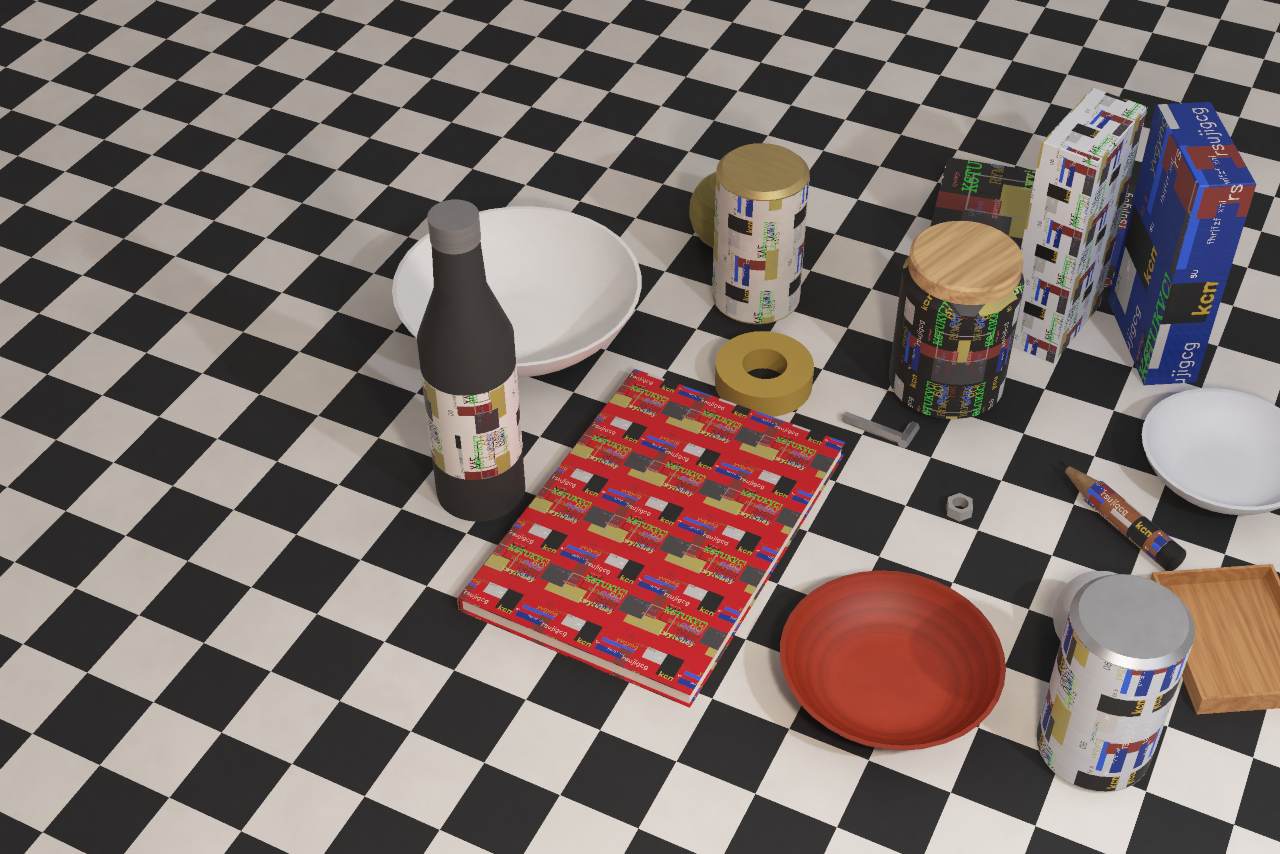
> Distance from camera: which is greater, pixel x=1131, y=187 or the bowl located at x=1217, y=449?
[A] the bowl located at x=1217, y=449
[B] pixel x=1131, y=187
[B]
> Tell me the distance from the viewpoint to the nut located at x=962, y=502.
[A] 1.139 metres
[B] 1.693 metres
[A]
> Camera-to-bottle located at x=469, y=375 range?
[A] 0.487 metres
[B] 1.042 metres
[B]
